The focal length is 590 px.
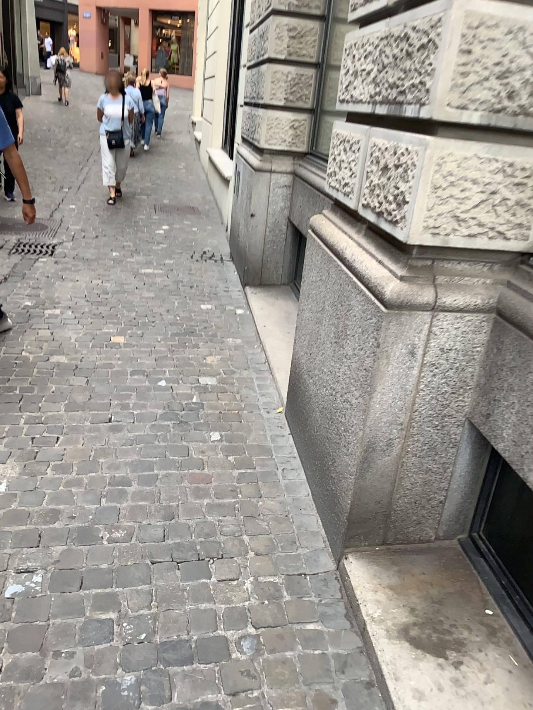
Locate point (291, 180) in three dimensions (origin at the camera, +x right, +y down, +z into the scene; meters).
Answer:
(0.20, -1.29, 4.56)

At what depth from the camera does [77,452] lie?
2455 millimetres

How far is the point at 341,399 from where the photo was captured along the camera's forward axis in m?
1.93

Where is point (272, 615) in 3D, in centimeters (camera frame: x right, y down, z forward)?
(2, 79, 174)

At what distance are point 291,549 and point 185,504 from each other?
1.45 feet

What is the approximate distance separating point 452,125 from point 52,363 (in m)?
2.46

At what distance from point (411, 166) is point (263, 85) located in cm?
332

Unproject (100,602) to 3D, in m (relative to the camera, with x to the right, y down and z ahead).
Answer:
(-0.48, 0.75, 1.73)

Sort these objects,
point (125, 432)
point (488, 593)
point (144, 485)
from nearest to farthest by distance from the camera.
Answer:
1. point (488, 593)
2. point (144, 485)
3. point (125, 432)

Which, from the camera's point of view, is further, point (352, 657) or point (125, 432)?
point (125, 432)

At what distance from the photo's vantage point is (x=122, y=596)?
176 centimetres

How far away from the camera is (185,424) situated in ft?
8.99

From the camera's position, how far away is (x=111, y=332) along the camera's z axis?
12.1ft

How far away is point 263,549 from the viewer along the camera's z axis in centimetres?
201

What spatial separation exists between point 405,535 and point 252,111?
3.72 meters

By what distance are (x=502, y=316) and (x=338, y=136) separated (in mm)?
1042

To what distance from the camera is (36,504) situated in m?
2.11

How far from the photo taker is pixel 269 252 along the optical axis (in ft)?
15.7

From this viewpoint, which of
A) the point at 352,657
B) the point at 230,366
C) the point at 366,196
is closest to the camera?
the point at 352,657

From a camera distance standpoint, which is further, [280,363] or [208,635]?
[280,363]

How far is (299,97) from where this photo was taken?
14.9ft

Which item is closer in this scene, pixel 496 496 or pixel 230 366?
pixel 496 496

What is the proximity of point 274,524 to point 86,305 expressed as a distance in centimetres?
248
